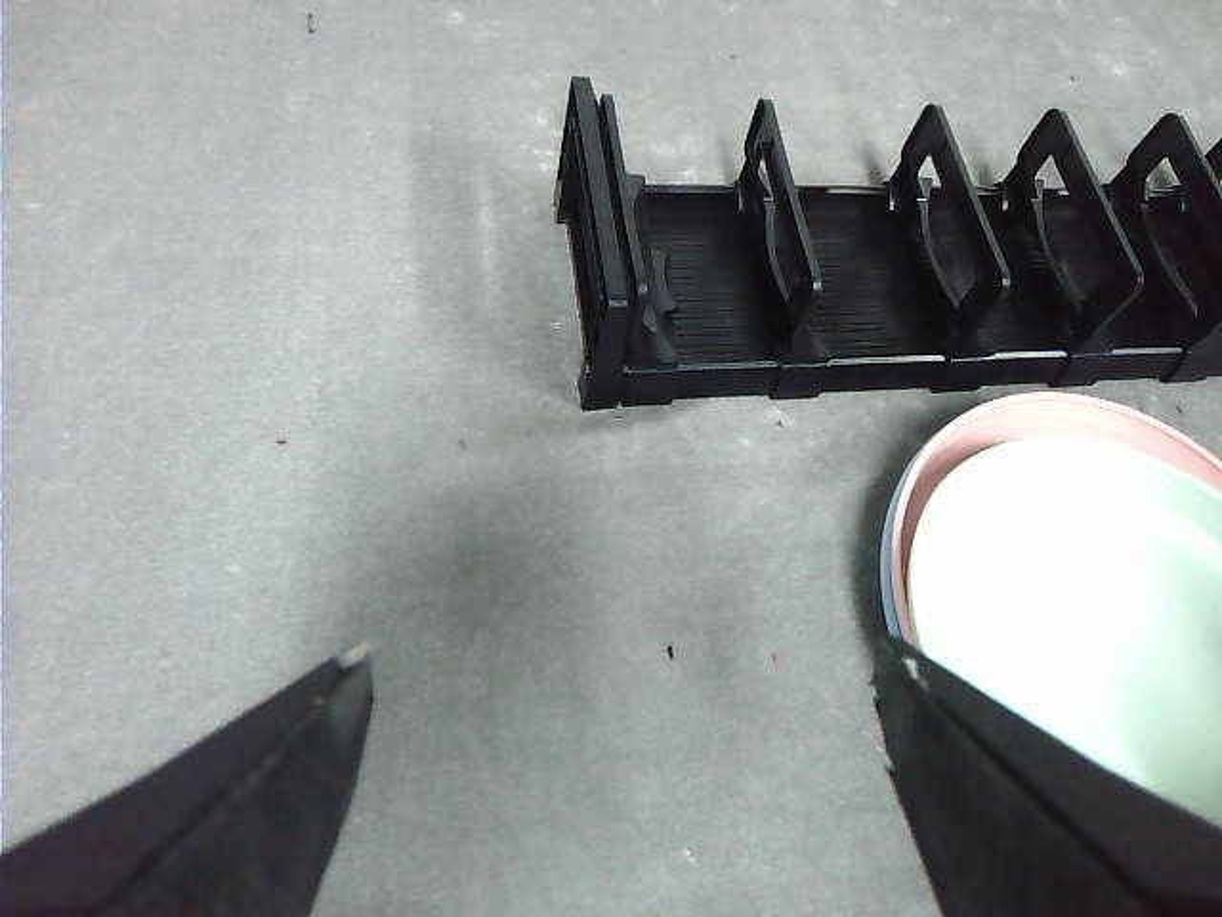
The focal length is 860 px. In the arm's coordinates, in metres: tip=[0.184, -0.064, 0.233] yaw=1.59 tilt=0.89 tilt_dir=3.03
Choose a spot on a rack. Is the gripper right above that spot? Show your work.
Rack: pixel (760, 285)
Going straight down, the gripper lands at: (536, 845)
Gap right in the picture ≈ 0.097 m
Gap up in the picture ≈ 0.250 m
Picture right, in the arm's axes = (cos(yaw), sin(yaw)) = (cos(1.59), sin(1.59)) = (-0.019, 1.000)
Picture up, in the arm's axes = (-sin(yaw), cos(yaw)) = (-1.000, -0.019)
Move = gap right * picture right + gap up * picture up = 0.097 * (-0.019, 1.000) + 0.250 * (-1.000, -0.019) = (-0.252, 0.092) m
Target = tip + move = (0.184, -0.064) + (-0.252, 0.092) = (-0.068, 0.028) m
Distance to move = sqrt((-0.252)^2 + 0.092^2) = 0.268 m
Lined up (within 0.02 m)? 0.268 >= 0.02, so no
